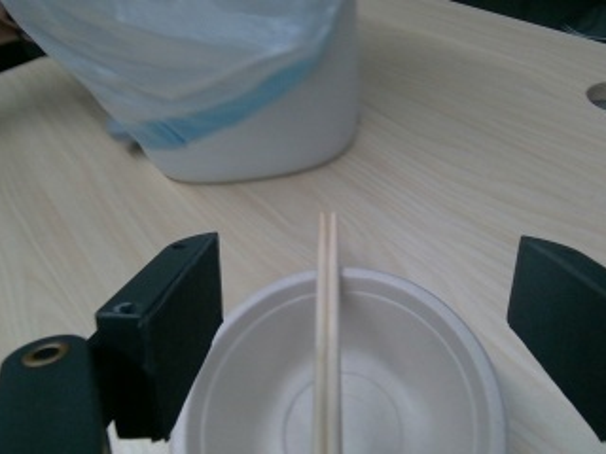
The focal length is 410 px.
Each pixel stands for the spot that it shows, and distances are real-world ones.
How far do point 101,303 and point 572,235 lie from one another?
304mm

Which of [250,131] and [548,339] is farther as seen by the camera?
[250,131]

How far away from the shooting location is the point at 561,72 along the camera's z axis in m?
0.370

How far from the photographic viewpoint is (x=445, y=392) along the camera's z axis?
182 millimetres

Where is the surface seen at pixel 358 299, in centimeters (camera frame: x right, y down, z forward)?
(2.8, 3.6, 20.5)

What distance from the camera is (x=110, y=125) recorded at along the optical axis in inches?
15.83

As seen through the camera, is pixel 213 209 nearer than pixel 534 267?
No

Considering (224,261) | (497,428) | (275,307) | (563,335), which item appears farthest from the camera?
(224,261)

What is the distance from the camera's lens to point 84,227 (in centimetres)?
31.9

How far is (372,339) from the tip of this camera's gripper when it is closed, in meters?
0.113

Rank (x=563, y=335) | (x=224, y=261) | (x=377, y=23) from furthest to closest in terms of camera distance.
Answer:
1. (x=377, y=23)
2. (x=224, y=261)
3. (x=563, y=335)

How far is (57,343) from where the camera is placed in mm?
65

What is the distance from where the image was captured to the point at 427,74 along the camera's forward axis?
0.399 metres

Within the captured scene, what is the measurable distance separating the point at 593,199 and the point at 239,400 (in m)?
0.259

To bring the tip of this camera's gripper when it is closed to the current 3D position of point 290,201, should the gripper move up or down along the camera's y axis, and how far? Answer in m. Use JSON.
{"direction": "up", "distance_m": 0.025}

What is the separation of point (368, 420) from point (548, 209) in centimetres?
18.5

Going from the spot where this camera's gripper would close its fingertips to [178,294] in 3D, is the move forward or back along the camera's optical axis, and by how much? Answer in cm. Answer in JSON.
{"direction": "back", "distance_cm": 3.5}

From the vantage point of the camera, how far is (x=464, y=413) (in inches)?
6.60

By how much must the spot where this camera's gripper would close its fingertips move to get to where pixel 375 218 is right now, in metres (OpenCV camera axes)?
(0.036, -0.012, 0.172)

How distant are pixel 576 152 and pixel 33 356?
0.351m

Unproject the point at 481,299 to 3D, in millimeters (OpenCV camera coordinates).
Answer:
(104, 42, 232)

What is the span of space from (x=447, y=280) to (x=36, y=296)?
0.874 ft

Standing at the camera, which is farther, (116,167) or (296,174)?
(116,167)

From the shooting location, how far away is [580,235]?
25.1 centimetres

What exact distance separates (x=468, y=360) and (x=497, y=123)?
23.5 centimetres

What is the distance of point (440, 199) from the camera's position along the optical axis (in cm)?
28.7

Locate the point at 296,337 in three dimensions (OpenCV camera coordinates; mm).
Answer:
(-3, 57, 212)
